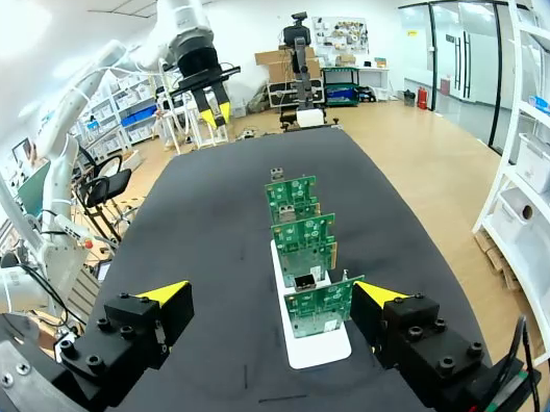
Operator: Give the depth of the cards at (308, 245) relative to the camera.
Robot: ~24 centimeters
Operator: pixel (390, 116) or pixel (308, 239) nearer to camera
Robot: pixel (308, 239)
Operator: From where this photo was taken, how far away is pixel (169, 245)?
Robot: ~43 centimeters
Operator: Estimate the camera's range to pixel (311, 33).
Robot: ~316 centimeters
